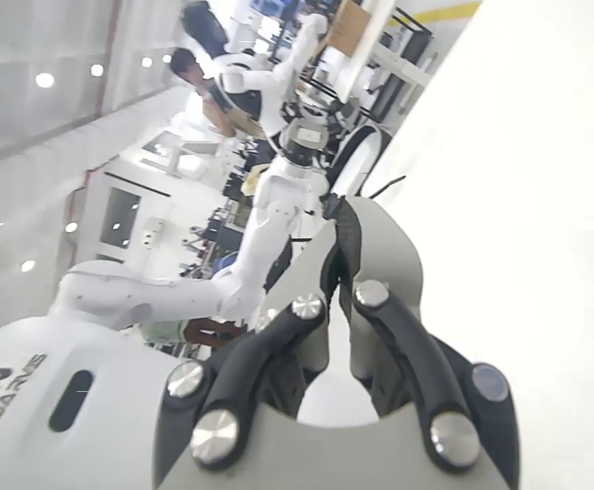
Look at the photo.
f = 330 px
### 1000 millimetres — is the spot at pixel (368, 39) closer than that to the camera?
No

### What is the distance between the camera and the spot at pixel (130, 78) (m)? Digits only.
5.319

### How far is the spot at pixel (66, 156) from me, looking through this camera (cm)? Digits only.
465.6

